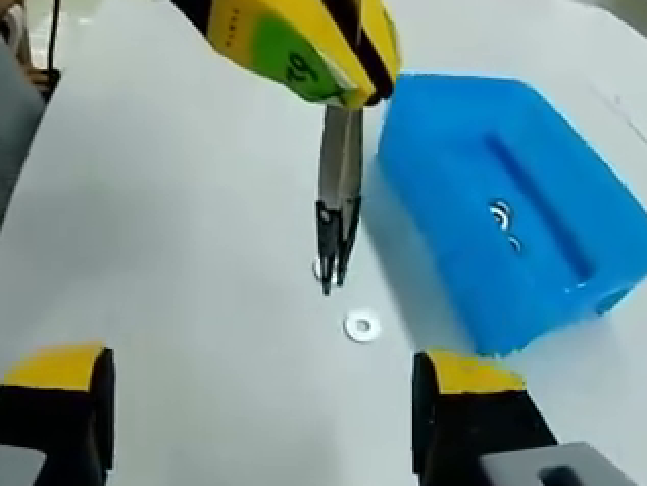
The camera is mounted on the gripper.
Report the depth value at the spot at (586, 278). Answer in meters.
0.227 m from the camera.
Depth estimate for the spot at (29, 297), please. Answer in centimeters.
The spot at (29, 297) sits about 16.5 cm away.
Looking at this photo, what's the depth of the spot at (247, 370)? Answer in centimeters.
About 16.9 cm from the camera.
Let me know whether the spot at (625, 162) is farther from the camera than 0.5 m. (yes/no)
no
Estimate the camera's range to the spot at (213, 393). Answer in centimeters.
Close to 16.0 cm.
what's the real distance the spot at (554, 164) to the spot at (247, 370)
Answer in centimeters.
The distance is about 22.7 cm.
